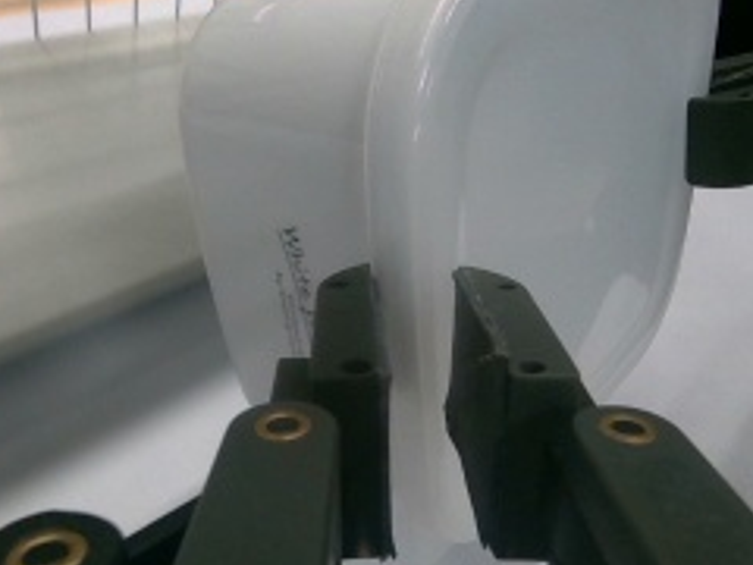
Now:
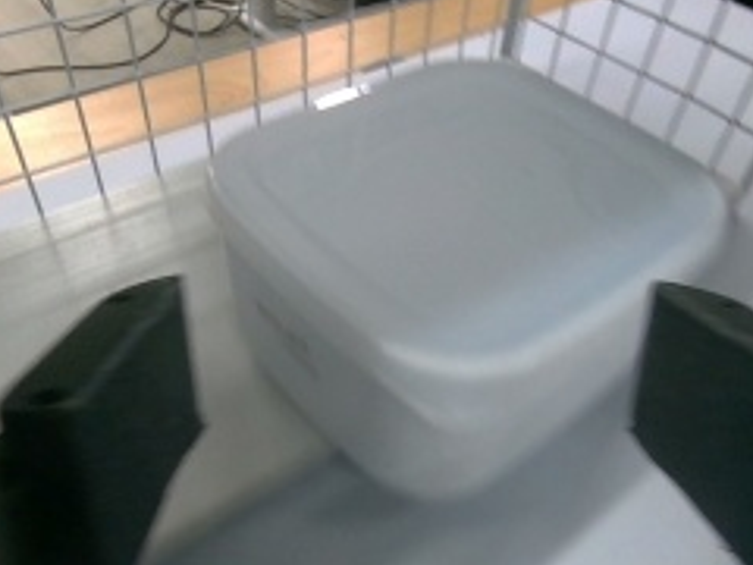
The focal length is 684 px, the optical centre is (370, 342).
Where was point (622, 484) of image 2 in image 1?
hidden
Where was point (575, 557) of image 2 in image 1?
hidden
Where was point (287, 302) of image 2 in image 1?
moved
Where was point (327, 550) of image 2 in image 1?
[65, 414]
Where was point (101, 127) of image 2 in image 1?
out of view
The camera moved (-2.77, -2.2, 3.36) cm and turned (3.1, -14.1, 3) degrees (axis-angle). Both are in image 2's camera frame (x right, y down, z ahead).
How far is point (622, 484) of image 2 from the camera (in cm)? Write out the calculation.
In image 1: hidden, so can't triangulate
Depth ≈ 21.8 cm
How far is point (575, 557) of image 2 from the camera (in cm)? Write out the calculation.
In image 1: hidden, so can't triangulate
Depth ≈ 20.0 cm
